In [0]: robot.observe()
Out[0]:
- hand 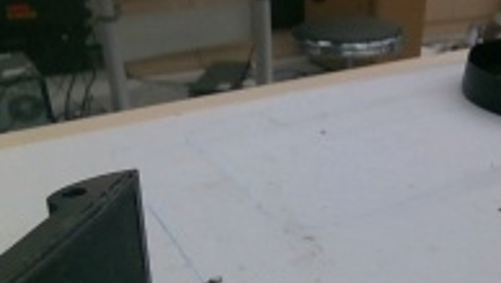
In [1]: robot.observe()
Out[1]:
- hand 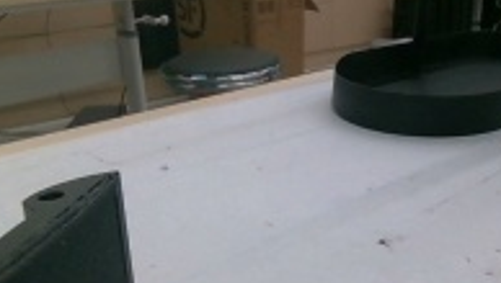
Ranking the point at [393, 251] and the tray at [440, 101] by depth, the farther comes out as the tray at [440, 101].
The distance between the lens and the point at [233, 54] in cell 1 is 158.4 centimeters.
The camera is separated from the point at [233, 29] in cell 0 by 219.5 centimeters.
